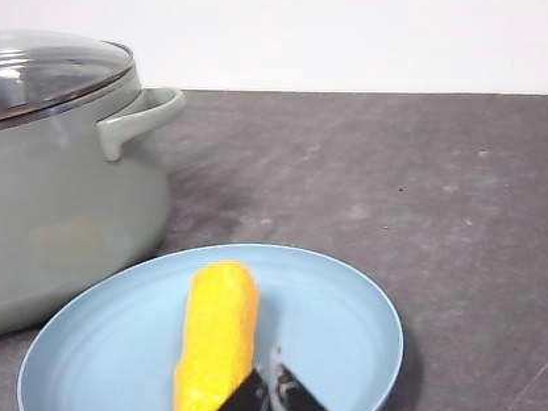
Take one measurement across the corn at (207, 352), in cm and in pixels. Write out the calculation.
Actual span ≈ 3.8 cm
Edge pixels: (180, 348), (251, 360)
Span in pixels = sqrt((251 - 180)^2 + (360 - 348)^2) = 72 px
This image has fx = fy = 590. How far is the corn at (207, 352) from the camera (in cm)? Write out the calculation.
Distance = focal length * actual span / span in pixels = 590 * 3.8 / 72 = 31.1 cm
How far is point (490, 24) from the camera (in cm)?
67.3
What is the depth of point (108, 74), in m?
0.366
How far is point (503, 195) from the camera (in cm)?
48.4
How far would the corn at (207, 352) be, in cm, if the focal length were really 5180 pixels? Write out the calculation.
Distance = focal length * actual span / span in pixels = 5180 * 3.8 / 72 = 273.4 cm
